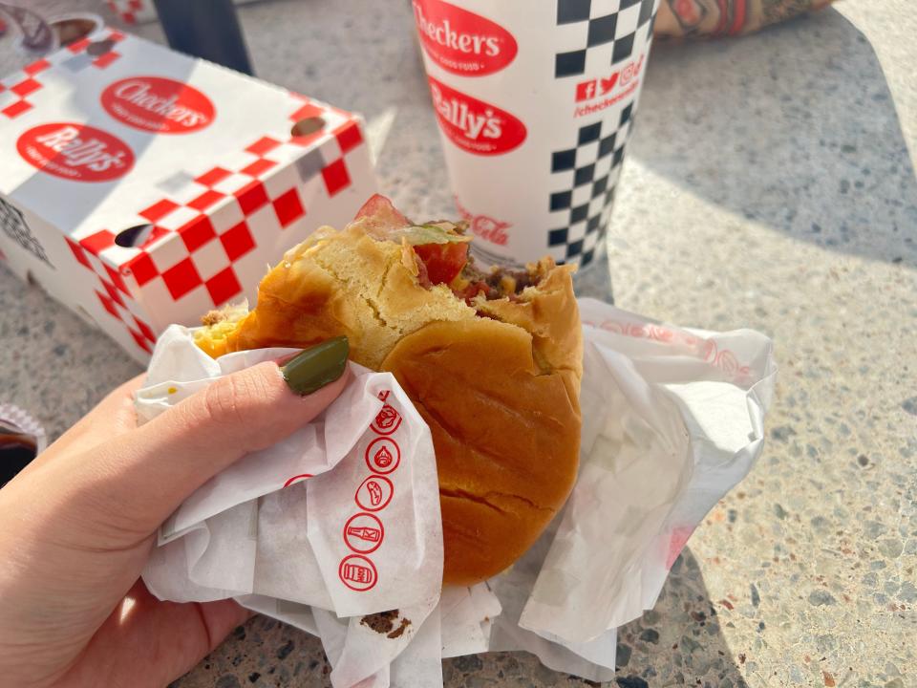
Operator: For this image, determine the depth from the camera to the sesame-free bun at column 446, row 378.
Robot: The camera is 232 millimeters from the sesame-free bun at column 446, row 378.
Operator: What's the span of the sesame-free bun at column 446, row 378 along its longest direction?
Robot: I make the sesame-free bun at column 446, row 378 about 95 millimeters.
